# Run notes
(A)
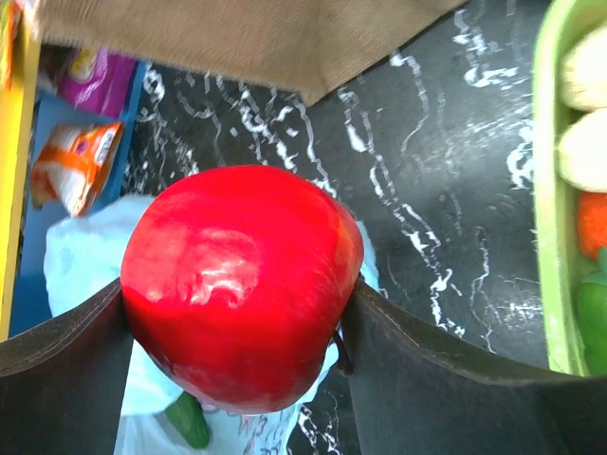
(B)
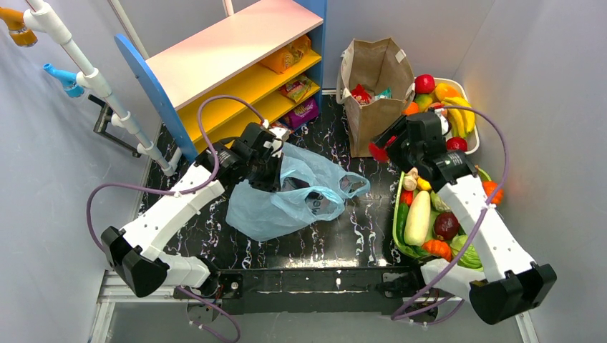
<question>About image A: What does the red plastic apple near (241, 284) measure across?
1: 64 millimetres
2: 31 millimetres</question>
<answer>1</answer>
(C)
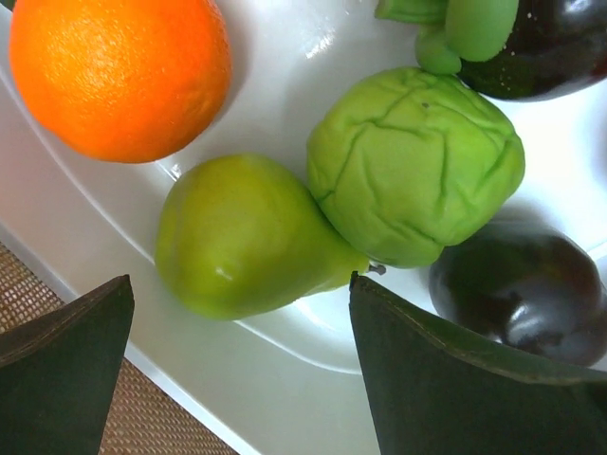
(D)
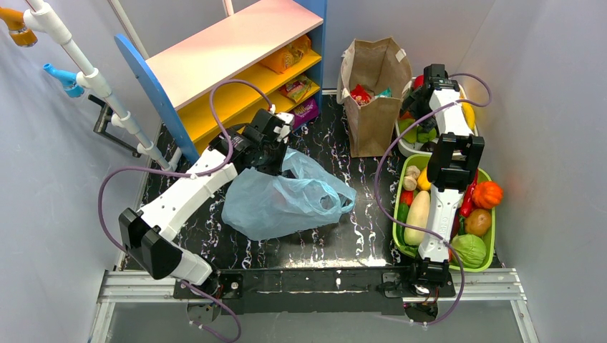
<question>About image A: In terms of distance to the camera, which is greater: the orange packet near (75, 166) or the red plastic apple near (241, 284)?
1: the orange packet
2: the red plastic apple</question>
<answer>1</answer>
